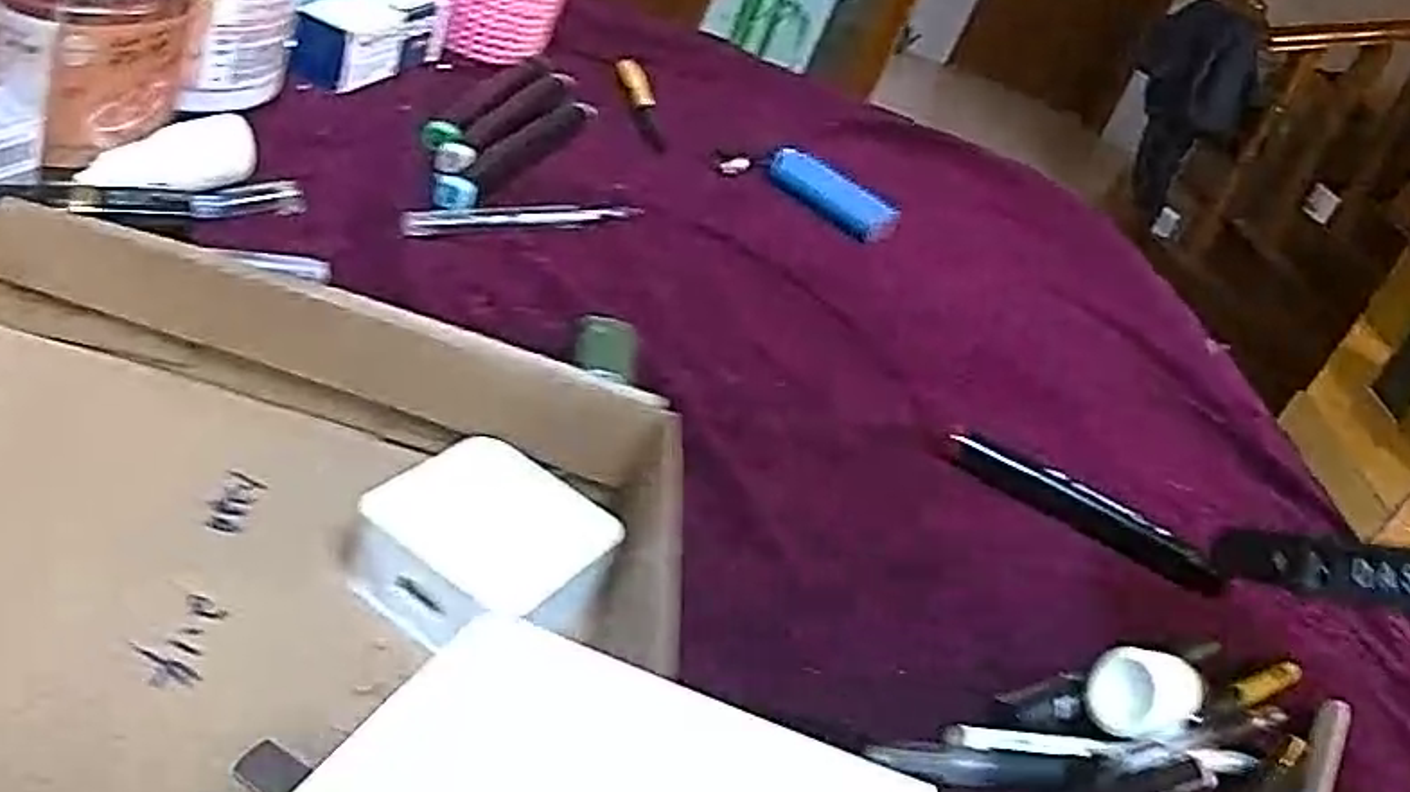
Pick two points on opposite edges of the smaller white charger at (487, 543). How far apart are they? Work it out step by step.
Physical span ≈ 5.4 cm
Edges: (418, 648), (540, 466)
Apparent span = sqrt((540 - 418)^2 + (648 - 466)^2) = 219 px
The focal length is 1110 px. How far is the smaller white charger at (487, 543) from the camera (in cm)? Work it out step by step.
Distance from the camera = focal length * physical span / apparent span = 1110 * 5.4 / 219 = 27.4 cm
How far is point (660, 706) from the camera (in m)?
0.113
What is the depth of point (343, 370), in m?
0.291
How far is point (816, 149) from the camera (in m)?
0.642
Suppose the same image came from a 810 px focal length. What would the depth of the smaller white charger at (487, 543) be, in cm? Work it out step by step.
Distance from the camera = focal length * physical span / apparent span = 810 * 5.4 / 219 = 20.0 cm
